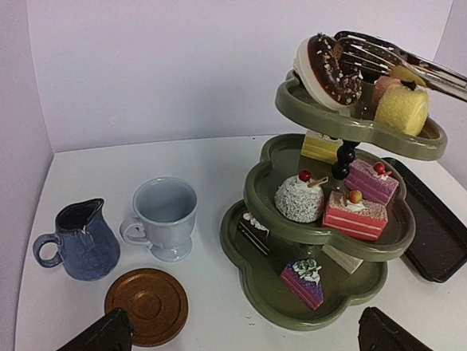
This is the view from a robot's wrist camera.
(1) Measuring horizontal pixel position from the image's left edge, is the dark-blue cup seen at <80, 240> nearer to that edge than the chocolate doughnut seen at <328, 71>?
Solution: Yes
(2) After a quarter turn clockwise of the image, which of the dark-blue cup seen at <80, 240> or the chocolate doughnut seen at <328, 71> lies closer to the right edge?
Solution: The chocolate doughnut
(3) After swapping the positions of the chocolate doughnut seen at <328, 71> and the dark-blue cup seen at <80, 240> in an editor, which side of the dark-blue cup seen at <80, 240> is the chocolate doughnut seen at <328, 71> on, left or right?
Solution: Left
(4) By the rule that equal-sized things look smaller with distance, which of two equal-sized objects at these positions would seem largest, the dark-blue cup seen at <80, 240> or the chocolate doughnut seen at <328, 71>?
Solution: The chocolate doughnut
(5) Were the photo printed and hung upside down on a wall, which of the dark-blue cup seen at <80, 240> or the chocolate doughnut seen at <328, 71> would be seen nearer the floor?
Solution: The chocolate doughnut
